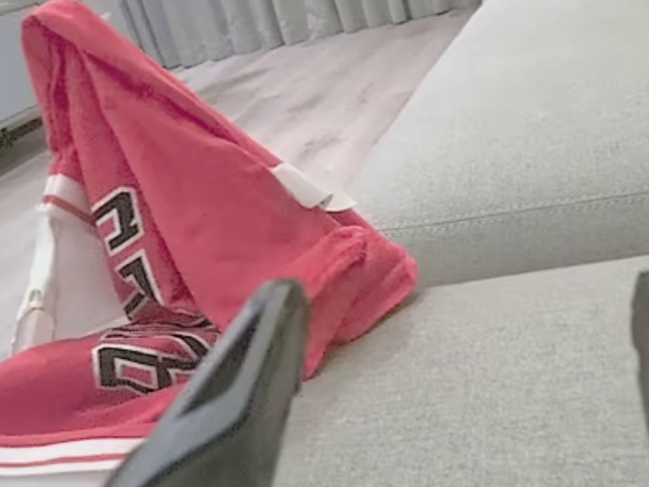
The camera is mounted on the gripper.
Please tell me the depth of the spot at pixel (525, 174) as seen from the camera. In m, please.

approximately 0.619 m

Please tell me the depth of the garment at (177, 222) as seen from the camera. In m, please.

approximately 0.373 m

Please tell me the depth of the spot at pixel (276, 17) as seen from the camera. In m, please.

approximately 3.833 m

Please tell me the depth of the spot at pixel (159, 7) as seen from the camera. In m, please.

approximately 3.966 m

